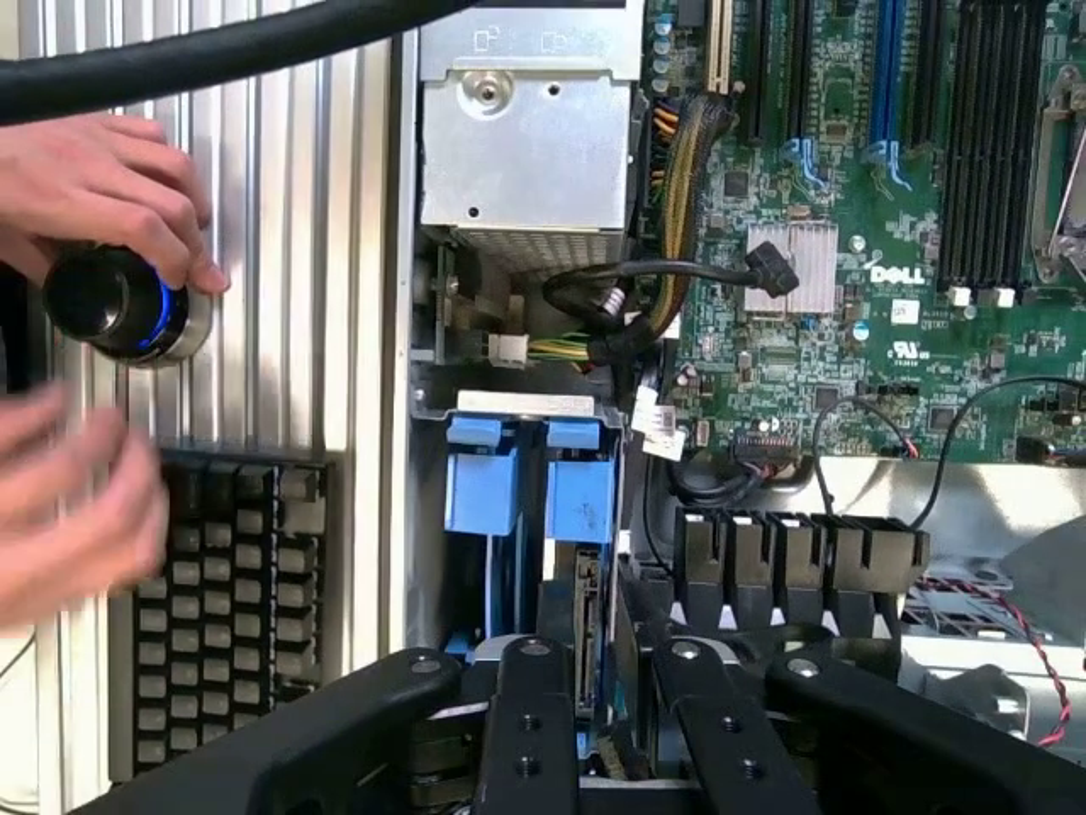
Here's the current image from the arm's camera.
Edge to edge, how wide is the black knob at (106, 303)?
A gripper closing on the black knob at (106, 303) needs an opening of about 5.4 cm.

Can you see whether the blue carrier frames at (509, 493) or the black knob at (106, 303) is farther from the camera?
In this photo, of the blue carrier frames at (509, 493) and the black knob at (106, 303), the more distant one is the black knob.

Looking at this photo, what's the depth of the disk at (591, 620)?
The camera sees the disk at (591, 620) at a depth of 22.4 cm.

